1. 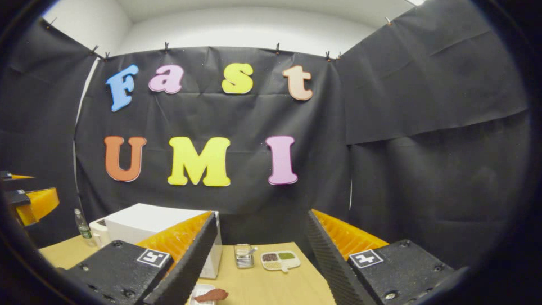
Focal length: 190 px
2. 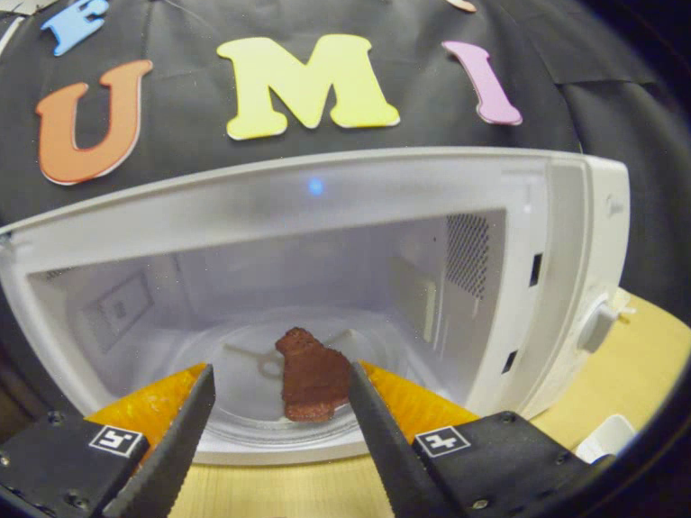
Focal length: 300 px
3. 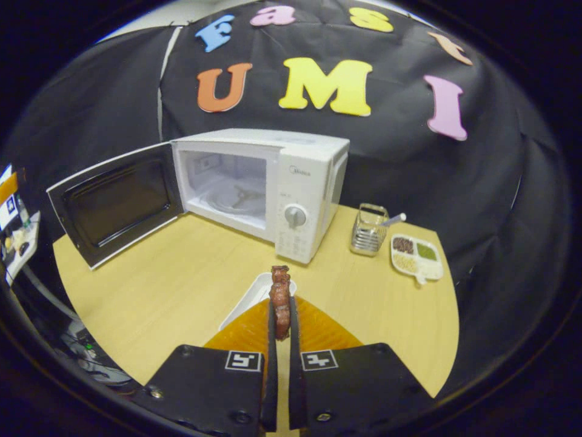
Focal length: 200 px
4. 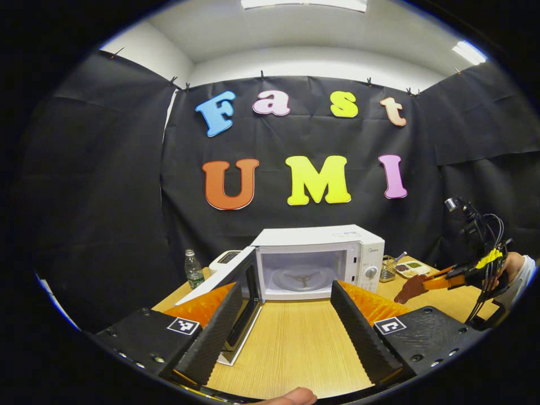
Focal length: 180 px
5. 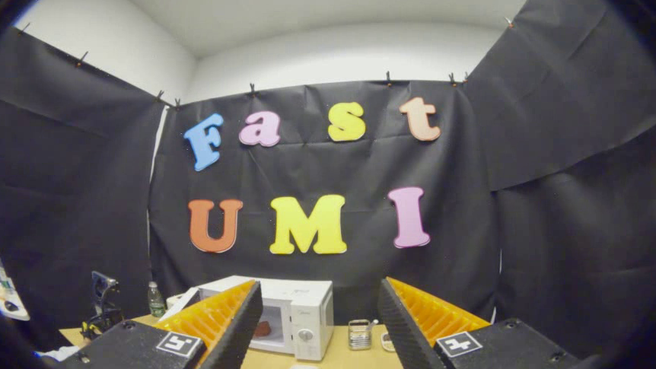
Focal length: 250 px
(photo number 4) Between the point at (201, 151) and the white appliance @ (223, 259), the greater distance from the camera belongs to the point at (201, 151).
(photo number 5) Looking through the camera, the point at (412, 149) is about 110.4 cm away.
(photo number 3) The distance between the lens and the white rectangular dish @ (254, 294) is 28.7 cm.
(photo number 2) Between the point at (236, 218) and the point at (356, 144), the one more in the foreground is the point at (236, 218).
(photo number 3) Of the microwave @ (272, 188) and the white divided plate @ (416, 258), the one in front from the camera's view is the microwave.
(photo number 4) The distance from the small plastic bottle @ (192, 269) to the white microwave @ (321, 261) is 48.8 cm.
